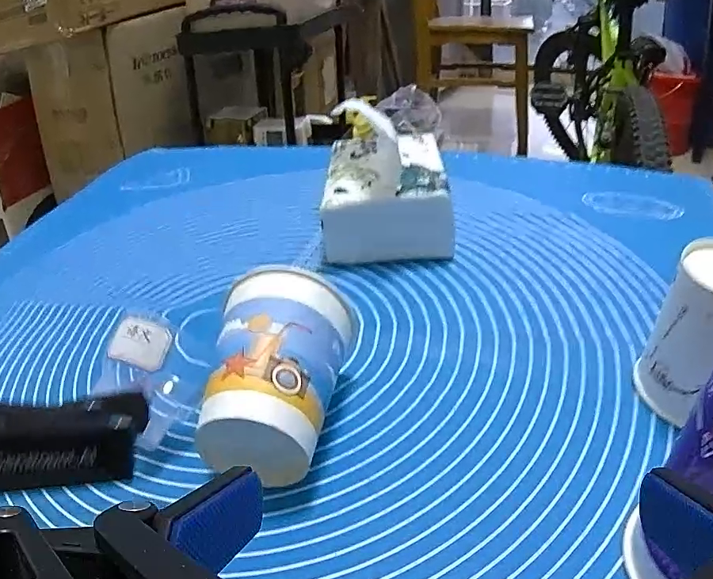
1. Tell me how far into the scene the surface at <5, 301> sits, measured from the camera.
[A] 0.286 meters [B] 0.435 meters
[B] 0.435 meters
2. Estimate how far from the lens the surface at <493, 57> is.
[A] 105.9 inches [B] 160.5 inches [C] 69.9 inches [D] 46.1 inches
[A] 105.9 inches
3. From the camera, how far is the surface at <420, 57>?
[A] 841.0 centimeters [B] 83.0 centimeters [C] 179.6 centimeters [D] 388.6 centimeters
[C] 179.6 centimeters
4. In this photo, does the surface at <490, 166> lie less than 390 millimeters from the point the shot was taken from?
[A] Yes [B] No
[B] No
